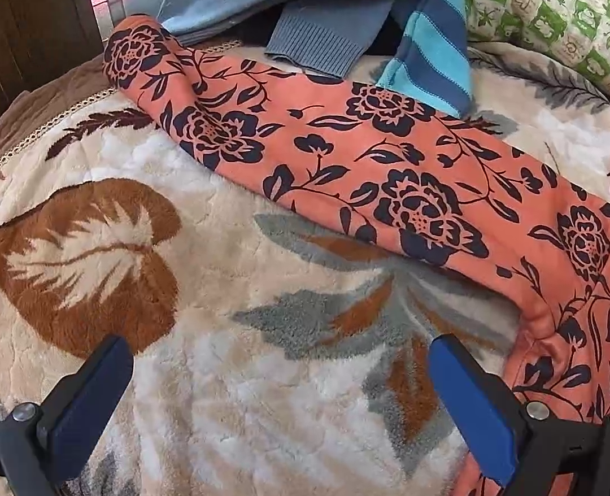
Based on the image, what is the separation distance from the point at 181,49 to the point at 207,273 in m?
0.252

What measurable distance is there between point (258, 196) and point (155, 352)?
11.0 cm

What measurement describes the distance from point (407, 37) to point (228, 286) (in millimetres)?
285

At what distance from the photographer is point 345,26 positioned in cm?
29.8

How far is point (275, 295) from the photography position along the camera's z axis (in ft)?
0.563

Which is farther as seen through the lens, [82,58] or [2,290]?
[82,58]

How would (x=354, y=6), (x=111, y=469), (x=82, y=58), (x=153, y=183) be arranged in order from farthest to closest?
1. (x=82, y=58)
2. (x=354, y=6)
3. (x=153, y=183)
4. (x=111, y=469)

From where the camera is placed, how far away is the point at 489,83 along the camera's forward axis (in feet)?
0.994

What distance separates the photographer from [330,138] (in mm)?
237

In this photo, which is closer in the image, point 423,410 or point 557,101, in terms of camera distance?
point 423,410

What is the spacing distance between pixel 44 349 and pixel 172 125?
168 millimetres

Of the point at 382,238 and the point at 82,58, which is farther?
the point at 82,58

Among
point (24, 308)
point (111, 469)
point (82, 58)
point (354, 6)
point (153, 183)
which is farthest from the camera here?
point (82, 58)

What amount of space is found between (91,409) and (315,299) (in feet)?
0.388

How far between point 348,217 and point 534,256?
4.81 inches

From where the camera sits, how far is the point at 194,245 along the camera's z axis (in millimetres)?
181

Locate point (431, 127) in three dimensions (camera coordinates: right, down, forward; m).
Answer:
(0.097, -0.090, 0.240)

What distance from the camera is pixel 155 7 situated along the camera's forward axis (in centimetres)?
58.7

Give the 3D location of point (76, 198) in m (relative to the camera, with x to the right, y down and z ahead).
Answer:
(-0.147, -0.032, 0.187)

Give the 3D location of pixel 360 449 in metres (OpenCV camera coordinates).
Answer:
(0.025, 0.086, 0.128)

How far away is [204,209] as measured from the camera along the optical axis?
0.646 feet

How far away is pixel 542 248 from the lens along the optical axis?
18.6 centimetres

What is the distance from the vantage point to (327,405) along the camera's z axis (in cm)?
14.1
